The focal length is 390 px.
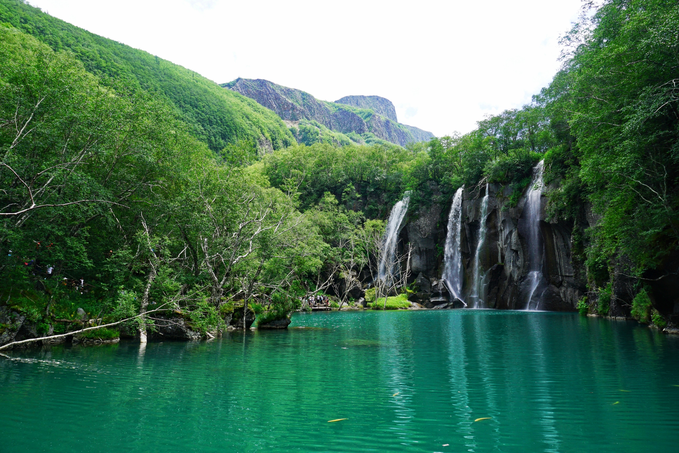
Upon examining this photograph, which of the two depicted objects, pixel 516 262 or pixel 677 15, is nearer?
pixel 677 15

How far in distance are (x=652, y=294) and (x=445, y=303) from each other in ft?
85.0

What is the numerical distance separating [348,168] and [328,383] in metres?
52.4

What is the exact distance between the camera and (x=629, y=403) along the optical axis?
22.4 feet

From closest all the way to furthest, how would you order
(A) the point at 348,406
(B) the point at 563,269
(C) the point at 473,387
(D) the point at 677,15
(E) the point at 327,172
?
(A) the point at 348,406, (C) the point at 473,387, (D) the point at 677,15, (B) the point at 563,269, (E) the point at 327,172

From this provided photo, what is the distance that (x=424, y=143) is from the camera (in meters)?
68.3

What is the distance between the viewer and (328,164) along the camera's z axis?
62656mm

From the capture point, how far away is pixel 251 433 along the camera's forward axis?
5.64 m

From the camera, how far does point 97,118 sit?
49.7 ft

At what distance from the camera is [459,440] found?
5320mm

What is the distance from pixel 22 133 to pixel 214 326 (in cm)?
1076

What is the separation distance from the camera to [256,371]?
33.1ft

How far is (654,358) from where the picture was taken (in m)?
10.8

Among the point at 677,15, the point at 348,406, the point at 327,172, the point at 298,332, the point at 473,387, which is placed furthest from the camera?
the point at 327,172

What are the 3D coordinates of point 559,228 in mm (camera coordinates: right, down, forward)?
(18594, 168, 32688)

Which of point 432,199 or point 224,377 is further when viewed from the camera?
point 432,199

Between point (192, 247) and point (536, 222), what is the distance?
98.2 feet

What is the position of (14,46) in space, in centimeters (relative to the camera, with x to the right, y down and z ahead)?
(-2003, -1105, 2380)

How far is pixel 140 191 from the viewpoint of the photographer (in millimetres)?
19047

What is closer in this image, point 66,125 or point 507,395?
point 507,395

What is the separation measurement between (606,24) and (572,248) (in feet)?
54.9

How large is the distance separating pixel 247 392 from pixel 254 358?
4222mm

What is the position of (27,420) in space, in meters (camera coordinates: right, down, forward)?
(-4.94, 3.08, 6.12)
